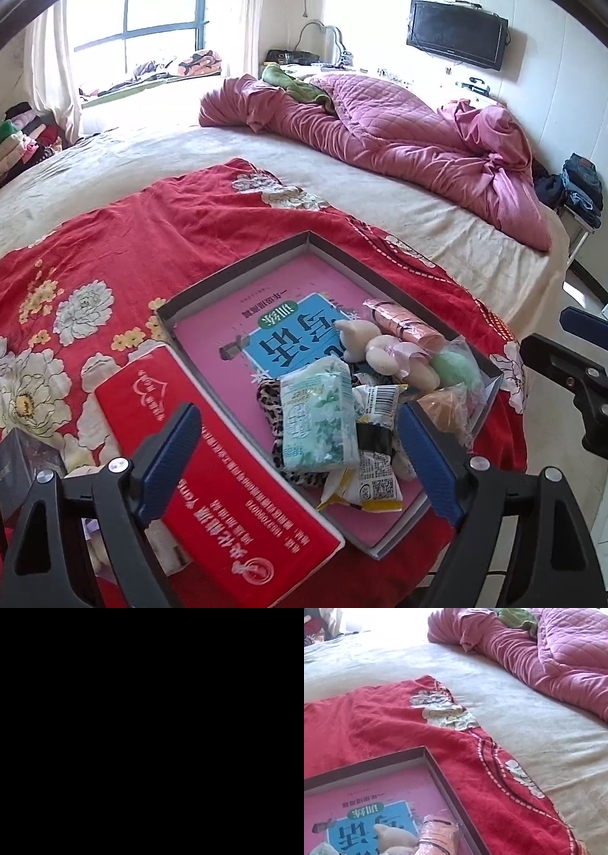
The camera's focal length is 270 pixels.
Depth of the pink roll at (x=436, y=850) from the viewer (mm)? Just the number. 214
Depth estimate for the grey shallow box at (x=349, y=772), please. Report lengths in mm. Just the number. 374
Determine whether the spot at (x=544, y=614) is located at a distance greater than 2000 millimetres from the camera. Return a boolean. false
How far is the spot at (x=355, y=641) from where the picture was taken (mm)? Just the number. 1424
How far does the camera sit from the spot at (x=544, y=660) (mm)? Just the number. 672
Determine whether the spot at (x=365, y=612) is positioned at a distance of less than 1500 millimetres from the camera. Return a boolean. false
